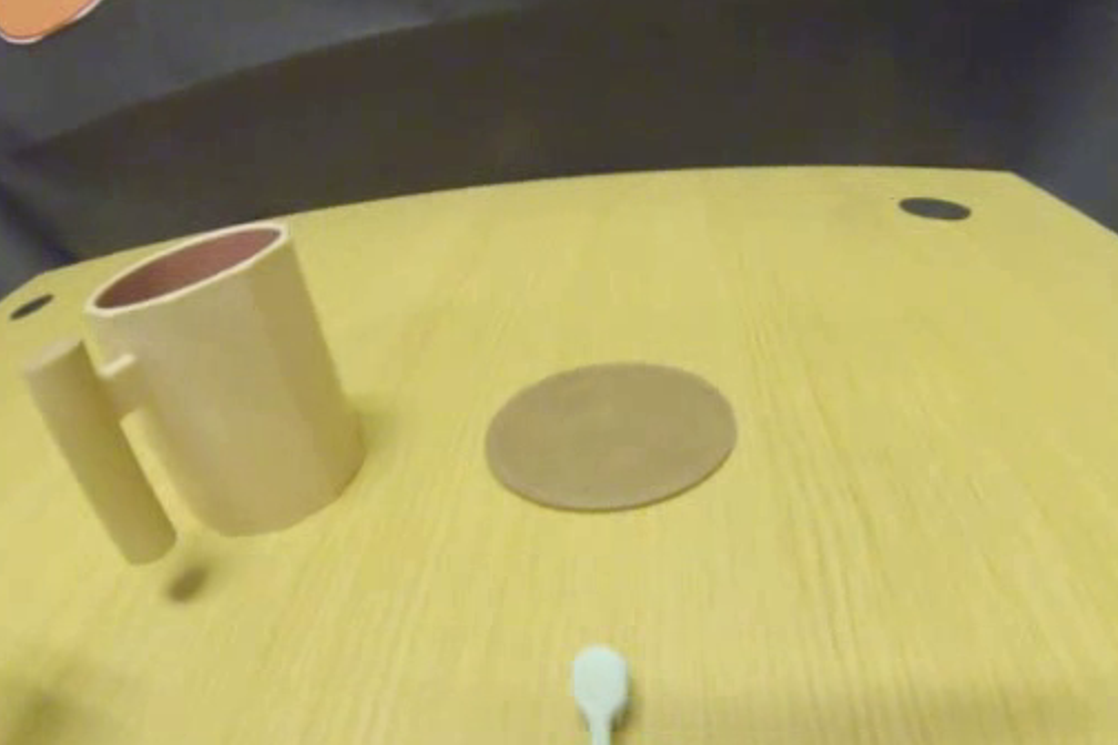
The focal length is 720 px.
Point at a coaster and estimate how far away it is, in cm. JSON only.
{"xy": [615, 433], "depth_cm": 26.7}
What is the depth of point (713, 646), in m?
0.180
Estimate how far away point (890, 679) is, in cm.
16.3
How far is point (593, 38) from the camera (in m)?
0.510
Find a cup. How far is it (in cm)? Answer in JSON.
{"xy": [200, 360], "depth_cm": 19.2}
